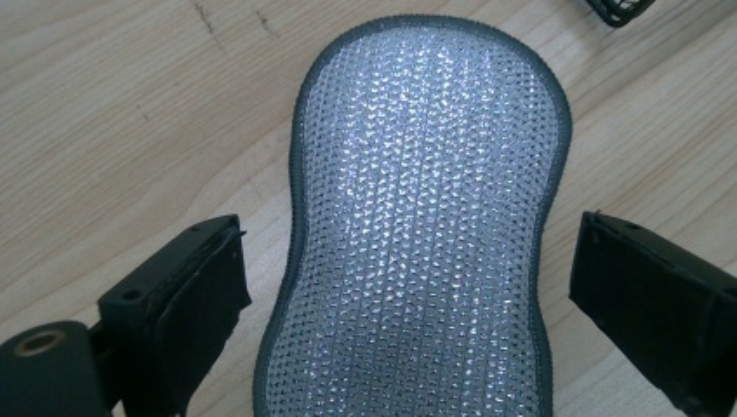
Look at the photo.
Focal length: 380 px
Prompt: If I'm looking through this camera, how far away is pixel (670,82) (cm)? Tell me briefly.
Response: Looking through the camera, pixel (670,82) is about 14.1 centimeters away.

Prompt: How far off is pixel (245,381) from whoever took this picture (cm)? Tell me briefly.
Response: From the viewpoint of this photo, pixel (245,381) is 13.8 centimeters away.

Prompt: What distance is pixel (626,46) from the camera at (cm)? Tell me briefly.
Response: In this image, the depth of pixel (626,46) is roughly 14.4 centimeters.

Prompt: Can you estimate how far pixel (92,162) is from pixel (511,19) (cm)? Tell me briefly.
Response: In the real scene, pixel (511,19) and pixel (92,162) are separated by 18.0 centimeters, point to point.

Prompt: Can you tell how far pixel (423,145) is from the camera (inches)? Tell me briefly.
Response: The distance between the lens and pixel (423,145) is 4.9 inches.

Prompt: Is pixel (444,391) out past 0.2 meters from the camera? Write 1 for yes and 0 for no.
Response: 0

